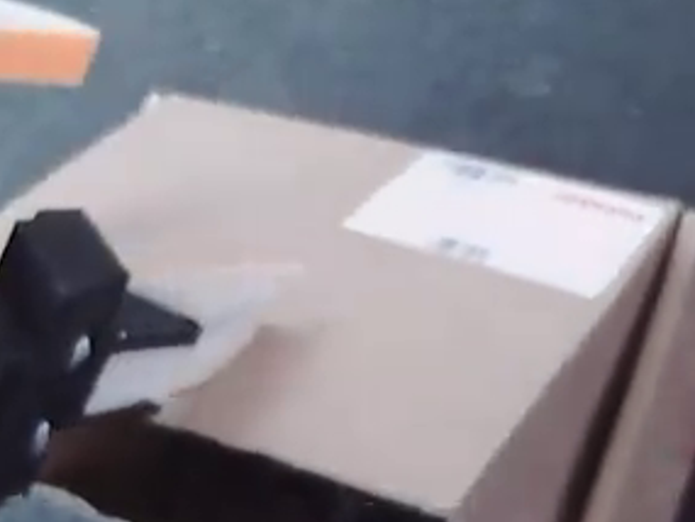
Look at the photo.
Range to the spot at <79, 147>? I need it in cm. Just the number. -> 53.4
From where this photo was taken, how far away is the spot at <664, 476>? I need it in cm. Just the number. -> 36.7
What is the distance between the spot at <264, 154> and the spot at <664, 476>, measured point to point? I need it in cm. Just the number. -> 14.5
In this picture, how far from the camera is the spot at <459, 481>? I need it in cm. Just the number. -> 26.9
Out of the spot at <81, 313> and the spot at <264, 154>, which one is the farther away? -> spot at <264, 154>
